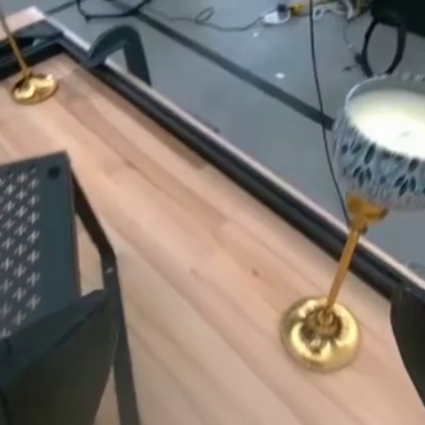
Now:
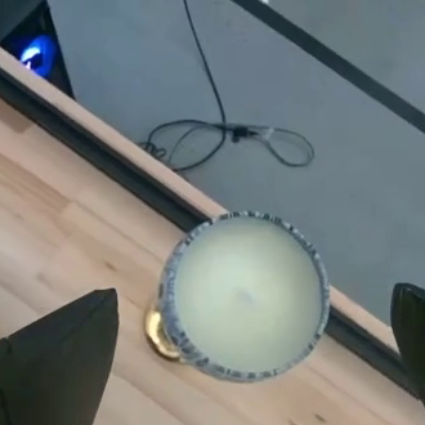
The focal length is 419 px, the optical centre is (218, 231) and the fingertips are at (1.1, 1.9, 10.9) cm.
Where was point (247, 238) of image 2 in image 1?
[405, 104]
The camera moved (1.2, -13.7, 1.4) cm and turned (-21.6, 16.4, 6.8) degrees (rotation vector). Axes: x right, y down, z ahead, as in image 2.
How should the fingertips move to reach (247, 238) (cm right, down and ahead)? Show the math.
Same point in image 1: (405, 104)
Lens distortion: small
Without the rotation = (405, 104) rotated by (21.6, -16.4, -6.8) degrees = (270, -99)
Shift in y = -99 - 238 = -337 px
Pixels from centre = -99 - 231 = -330 px
Depth = (focal length · move down - pixels from centre · move ahead) / shift = (419 · (-13.7) - (-330) · 1.4) / (-337) = (-5740.3 - (-462)) / (-337) = -5278.3 / (-337) = 15.7 cm
Right of the camera = (x - centre x) · depth / focal length = (247 - 218) · 15.7 / 419 = 1.1 cm
Down from the camera = (y - centre y) · depth / focal length = (238 - 231) · 15.7 / 419 = 0.3 cm
Offset = (right, down, depth) - fingertips = (1.1, 0.3, 15.7) - (1.1, 1.9, 10.9) = (0.0, -1.6, 4.8) cm
Would closing now pinch that exact spot? no
